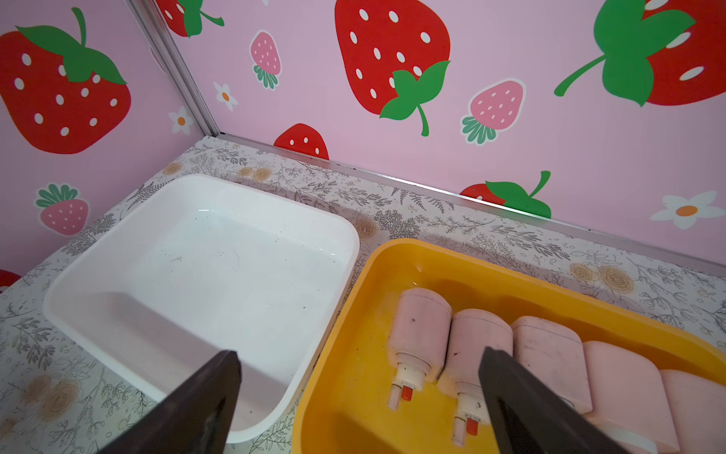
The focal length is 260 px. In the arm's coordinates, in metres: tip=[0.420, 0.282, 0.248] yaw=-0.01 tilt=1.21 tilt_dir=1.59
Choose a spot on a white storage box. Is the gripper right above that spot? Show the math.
White storage box: at (196, 255)
Where the gripper would land: (375, 437)
Gap right in the picture ≈ -0.284 m
Gap up in the picture ≈ 0.216 m
Picture right, in the arm's axes = (cos(yaw), sin(yaw)) = (cos(-0.01), sin(-0.01)) = (1.000, -0.010)
Picture up, in the arm's axes = (-sin(yaw), cos(yaw)) = (0.010, 1.000)
Move = gap right · picture right + gap up · picture up = -0.284 · (1.000, -0.010) + 0.216 · (0.010, 1.000) = (-0.282, 0.219) m
New position = tip + move = (0.420, 0.282) + (-0.282, 0.219) = (0.138, 0.501) m
Distance to move = √((-0.282)² + 0.219²) = 0.357 m
Lined up (within 0.02 m)? 0.357 ≥ 0.02, so no
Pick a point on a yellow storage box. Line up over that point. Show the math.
Yellow storage box: at (510, 275)
Where the gripper would land: (375, 437)
Gap right in the picture ≈ 0.157 m
Gap up in the picture ≈ 0.127 m
Picture right, in the arm's axes = (cos(yaw), sin(yaw)) = (cos(-0.01), sin(-0.01)) = (1.000, -0.010)
Picture up, in the arm's axes = (-sin(yaw), cos(yaw)) = (0.010, 1.000)
Move = gap right · picture right + gap up · picture up = 0.157 · (1.000, -0.010) + 0.127 · (0.010, 1.000) = (0.158, 0.125) m
New position = tip + move = (0.420, 0.282) + (0.158, 0.125) = (0.578, 0.407) m
Distance to move = √(0.158² + 0.125²) = 0.201 m
Lined up before moving (within 0.02 m)? 0.201 ≥ 0.02, so no
